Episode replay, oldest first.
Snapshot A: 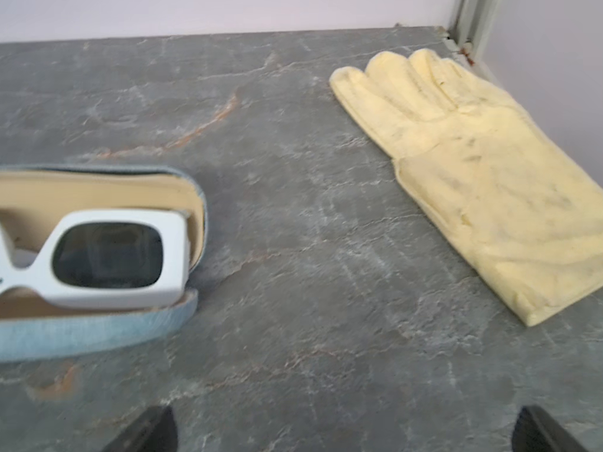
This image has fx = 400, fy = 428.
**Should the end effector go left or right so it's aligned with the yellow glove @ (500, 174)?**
Right.

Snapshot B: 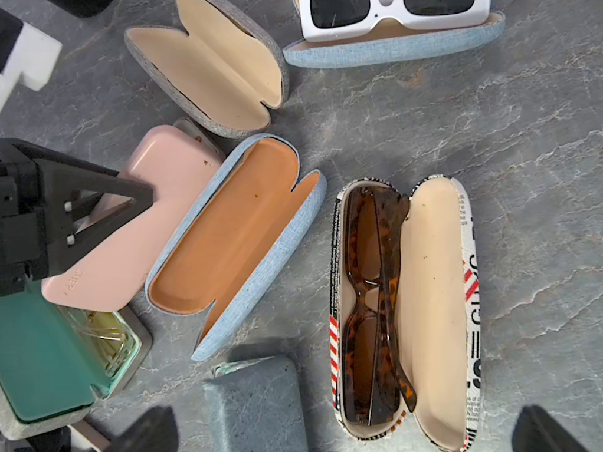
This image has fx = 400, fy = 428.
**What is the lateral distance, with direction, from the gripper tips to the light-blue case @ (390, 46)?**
1.2 inches right.

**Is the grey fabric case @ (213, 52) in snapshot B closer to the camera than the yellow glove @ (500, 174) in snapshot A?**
Nope.

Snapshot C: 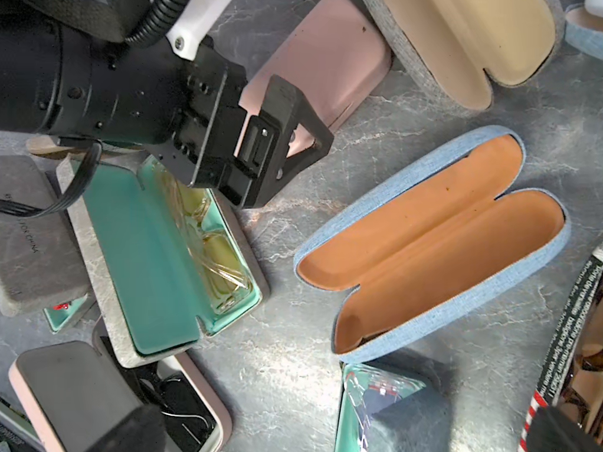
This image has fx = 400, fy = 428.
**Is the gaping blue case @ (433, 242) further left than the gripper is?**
Nope.

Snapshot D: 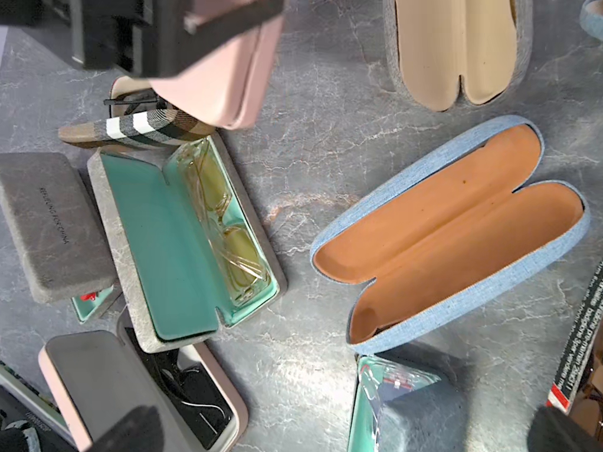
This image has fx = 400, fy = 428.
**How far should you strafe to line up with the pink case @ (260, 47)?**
1.6 inches left.

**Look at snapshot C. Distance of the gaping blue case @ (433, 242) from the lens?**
10.6 inches.

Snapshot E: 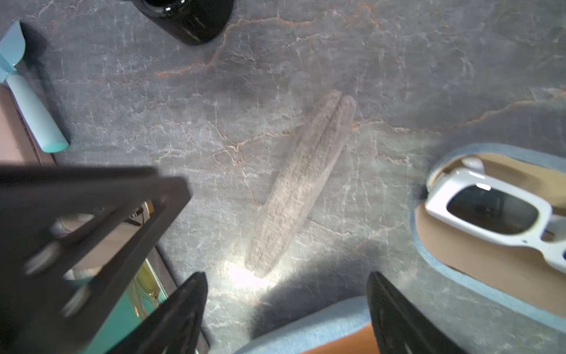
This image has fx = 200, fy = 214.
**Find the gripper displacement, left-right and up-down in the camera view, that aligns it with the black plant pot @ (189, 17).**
3.4 inches left / 4.9 inches up.

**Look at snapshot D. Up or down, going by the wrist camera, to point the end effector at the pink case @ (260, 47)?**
Up.

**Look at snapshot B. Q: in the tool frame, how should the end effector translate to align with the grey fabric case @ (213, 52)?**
4.7 inches left / 1.7 inches up.

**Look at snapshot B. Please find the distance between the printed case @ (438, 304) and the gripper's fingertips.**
6.9 inches.

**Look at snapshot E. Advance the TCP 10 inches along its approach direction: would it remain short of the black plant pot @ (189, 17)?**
Nope.

